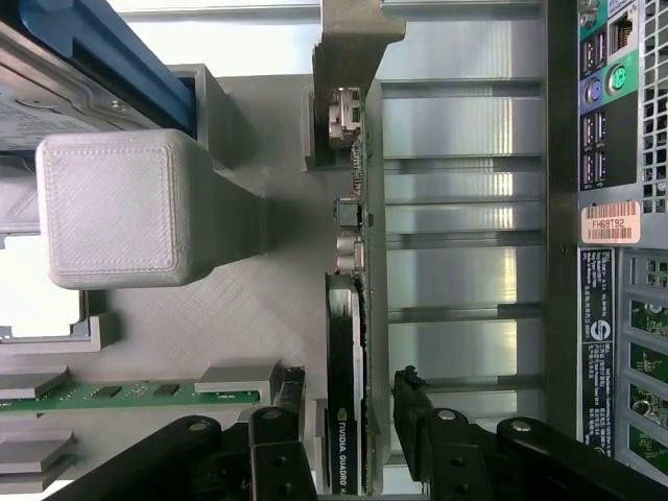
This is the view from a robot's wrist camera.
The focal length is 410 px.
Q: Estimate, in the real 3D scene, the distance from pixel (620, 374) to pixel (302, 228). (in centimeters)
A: 17.6cm
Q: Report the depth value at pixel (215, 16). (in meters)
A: 0.213m
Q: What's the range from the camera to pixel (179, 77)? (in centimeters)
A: 17.0cm
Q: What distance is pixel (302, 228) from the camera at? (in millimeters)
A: 214mm
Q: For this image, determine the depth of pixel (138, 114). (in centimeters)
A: 13.5cm
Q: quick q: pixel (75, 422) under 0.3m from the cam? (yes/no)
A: yes
